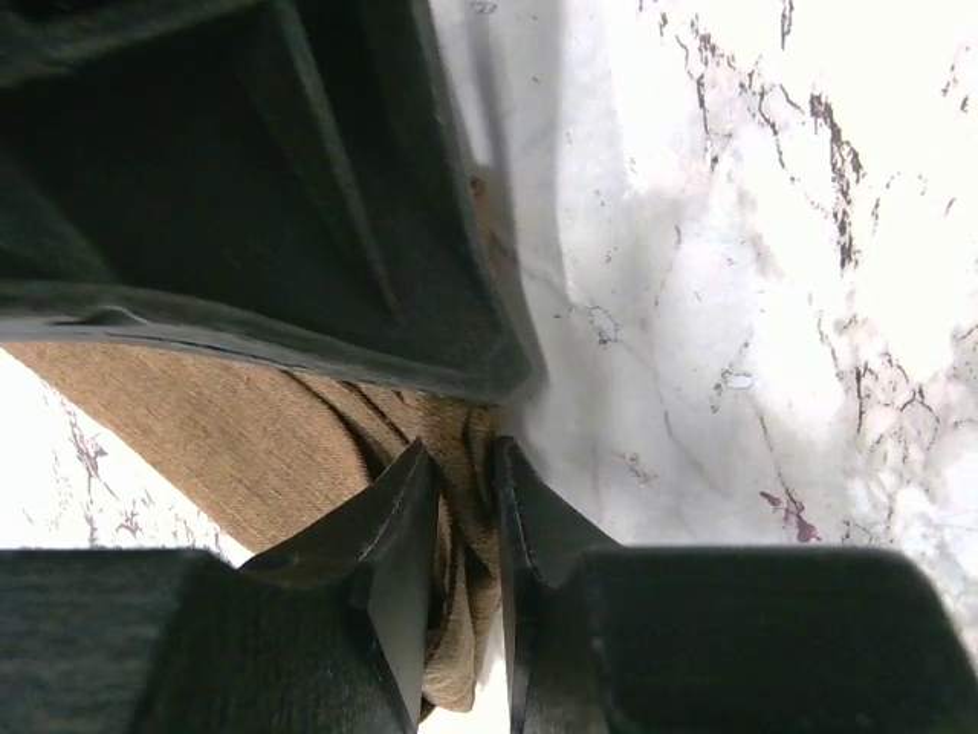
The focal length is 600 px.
The along-axis distance from the fingertips to the napkin @ (229, 442) works out to 1 in.
The napkin @ (229, 442) is positioned to the gripper's left.
